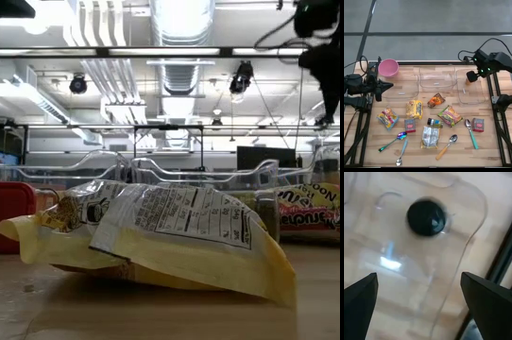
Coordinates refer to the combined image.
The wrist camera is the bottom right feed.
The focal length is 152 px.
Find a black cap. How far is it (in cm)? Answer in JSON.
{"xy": [426, 217], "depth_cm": 16.8}
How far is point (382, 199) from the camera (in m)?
0.277
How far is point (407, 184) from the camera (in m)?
0.272
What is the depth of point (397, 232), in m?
0.283
